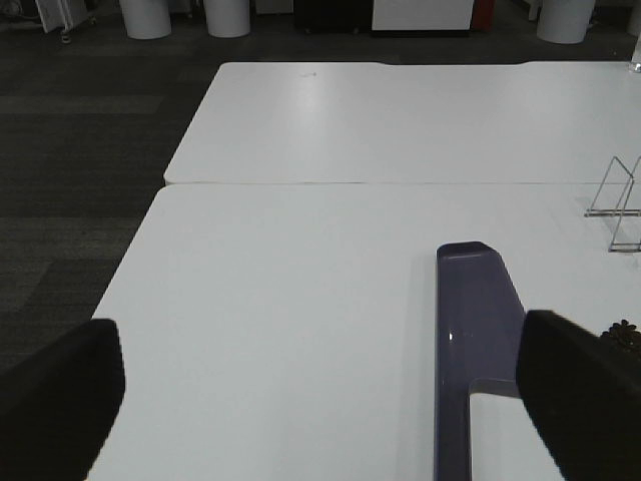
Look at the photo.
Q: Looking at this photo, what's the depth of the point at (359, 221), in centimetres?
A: Around 72.1 centimetres
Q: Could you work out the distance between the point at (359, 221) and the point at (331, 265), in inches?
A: Around 3.9 inches
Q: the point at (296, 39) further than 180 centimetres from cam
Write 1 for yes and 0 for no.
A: 1
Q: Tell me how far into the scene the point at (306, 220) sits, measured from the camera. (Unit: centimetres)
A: Around 72.1 centimetres
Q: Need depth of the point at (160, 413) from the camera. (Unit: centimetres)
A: Around 48.6 centimetres
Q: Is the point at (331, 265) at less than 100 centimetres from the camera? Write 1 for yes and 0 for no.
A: 1
